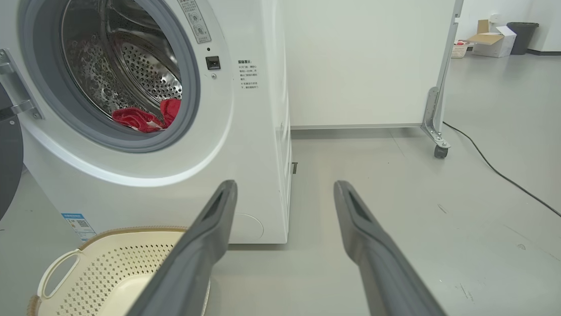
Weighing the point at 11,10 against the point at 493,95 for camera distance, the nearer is the point at 11,10.
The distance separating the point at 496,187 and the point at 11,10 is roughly 1218 mm.
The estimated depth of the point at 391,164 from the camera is 919 mm.
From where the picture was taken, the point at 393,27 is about 891 mm away.
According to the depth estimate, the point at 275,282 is 521 mm from the camera.
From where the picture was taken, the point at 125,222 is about 566 mm away.
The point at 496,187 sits 760 mm from the camera.
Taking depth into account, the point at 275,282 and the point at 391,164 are 632 mm apart.
